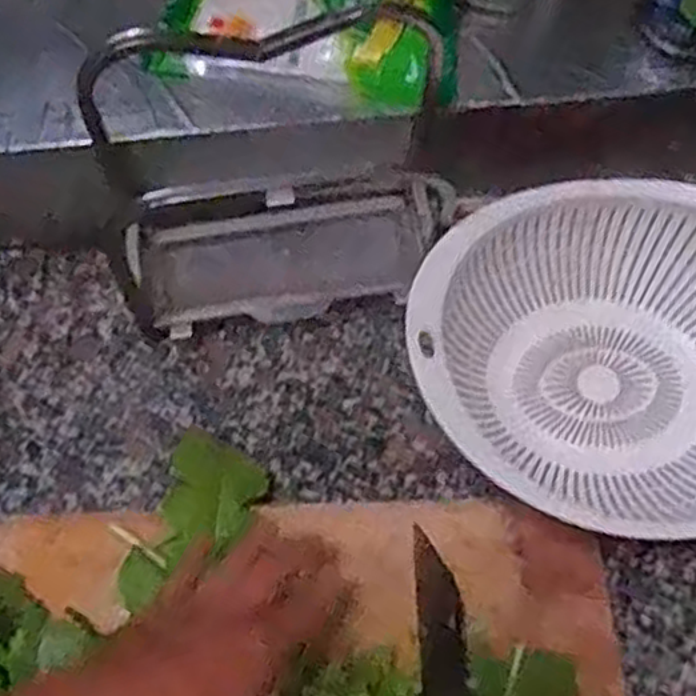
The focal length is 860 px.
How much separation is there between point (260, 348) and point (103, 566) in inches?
7.25

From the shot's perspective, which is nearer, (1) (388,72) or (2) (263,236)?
(1) (388,72)

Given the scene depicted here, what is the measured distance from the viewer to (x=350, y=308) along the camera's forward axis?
0.64 meters

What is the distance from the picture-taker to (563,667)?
1.741 feet

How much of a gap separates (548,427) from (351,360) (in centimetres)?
14.4

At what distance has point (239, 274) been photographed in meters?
0.64

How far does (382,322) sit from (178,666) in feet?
1.04

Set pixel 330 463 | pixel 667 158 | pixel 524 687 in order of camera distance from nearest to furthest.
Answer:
pixel 524 687
pixel 330 463
pixel 667 158

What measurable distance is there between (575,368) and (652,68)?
0.684 ft

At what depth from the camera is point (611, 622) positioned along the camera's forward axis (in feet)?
1.80

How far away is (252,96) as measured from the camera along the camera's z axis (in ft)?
1.85

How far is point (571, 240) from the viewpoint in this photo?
2.004ft

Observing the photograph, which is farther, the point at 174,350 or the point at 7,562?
the point at 174,350

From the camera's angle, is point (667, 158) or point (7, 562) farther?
point (667, 158)

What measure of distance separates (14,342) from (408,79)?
34.2cm

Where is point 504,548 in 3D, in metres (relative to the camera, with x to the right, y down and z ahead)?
(0.098, 0.125, 0.556)

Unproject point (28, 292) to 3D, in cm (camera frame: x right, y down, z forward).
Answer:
(-24.3, -4.2, 64.1)

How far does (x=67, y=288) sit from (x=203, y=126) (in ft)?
0.57

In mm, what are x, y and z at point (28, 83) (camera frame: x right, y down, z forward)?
(-213, -176, 554)

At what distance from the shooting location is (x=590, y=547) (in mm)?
559

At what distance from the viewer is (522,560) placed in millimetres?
554

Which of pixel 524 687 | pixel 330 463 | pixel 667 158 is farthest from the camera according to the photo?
pixel 667 158

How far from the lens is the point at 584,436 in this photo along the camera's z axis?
0.60 meters
